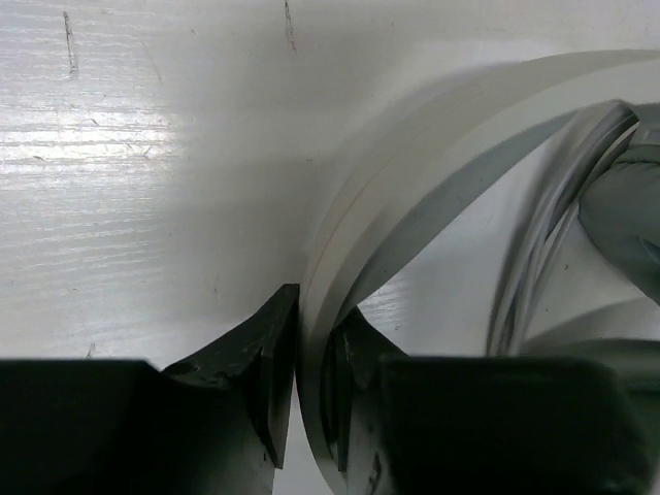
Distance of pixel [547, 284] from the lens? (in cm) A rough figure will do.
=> I'd say 19cm.
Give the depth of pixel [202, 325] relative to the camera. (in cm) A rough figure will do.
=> About 15cm.
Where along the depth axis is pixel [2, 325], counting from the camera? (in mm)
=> 135mm, roughly.
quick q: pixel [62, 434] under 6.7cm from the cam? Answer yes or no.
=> Yes
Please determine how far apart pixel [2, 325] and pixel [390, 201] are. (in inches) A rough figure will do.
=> ~5in
